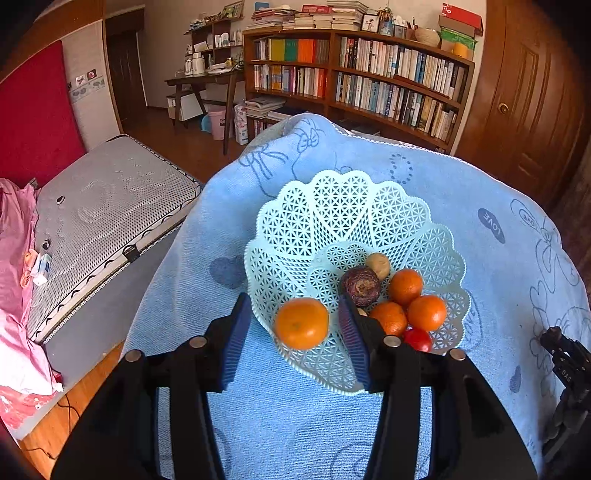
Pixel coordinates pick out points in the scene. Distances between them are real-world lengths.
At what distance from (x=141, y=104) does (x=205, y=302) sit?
18.533 feet

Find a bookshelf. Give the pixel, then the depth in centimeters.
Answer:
[362, 74], 103.6 centimeters

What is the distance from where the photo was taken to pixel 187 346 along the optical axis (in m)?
0.070

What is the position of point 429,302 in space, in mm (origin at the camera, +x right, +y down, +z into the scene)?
(118, 53, 166)

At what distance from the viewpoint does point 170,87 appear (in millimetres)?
2729

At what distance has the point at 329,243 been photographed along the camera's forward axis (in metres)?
0.249

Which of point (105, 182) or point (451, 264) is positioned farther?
point (105, 182)

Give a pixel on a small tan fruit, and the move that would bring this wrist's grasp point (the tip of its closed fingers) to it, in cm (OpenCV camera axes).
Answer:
[378,265], offset (8.4, -1.2, 8.2)

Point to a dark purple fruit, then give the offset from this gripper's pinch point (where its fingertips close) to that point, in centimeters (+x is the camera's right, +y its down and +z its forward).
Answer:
(361,286), offset (6.2, 0.5, 6.6)

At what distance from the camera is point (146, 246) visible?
0.779 meters

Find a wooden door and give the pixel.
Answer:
(524, 96)

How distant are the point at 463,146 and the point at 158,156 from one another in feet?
6.308

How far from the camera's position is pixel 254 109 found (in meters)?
1.642

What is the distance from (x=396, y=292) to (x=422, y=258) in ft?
0.220

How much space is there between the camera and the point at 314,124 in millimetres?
296

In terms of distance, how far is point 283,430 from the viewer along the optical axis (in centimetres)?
13.3

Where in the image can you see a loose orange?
(301, 323)

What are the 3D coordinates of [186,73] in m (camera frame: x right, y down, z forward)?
(-1.136, -1.797, 1.721)

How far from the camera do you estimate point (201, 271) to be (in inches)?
6.90

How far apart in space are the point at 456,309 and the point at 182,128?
320.7 centimetres

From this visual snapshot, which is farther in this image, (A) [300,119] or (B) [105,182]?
(B) [105,182]

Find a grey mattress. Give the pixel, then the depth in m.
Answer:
(103, 206), 0.833 m

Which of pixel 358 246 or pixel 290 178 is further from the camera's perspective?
pixel 290 178
